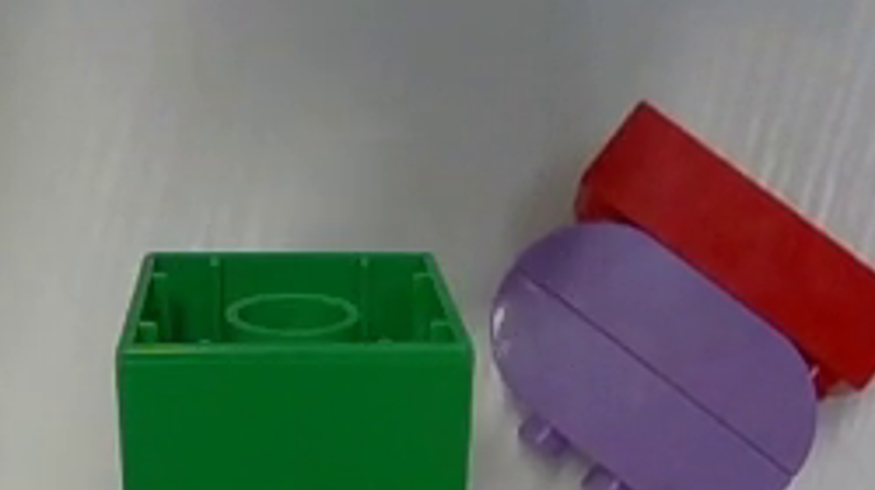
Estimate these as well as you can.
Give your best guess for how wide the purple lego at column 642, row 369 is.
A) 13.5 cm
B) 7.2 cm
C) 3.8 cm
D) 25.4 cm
C) 3.8 cm

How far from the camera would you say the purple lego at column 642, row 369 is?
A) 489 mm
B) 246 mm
B) 246 mm

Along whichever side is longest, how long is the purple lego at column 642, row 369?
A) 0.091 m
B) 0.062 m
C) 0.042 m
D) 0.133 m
B) 0.062 m

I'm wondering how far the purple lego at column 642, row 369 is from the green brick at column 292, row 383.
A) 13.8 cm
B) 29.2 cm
A) 13.8 cm

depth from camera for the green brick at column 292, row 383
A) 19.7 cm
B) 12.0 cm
B) 12.0 cm

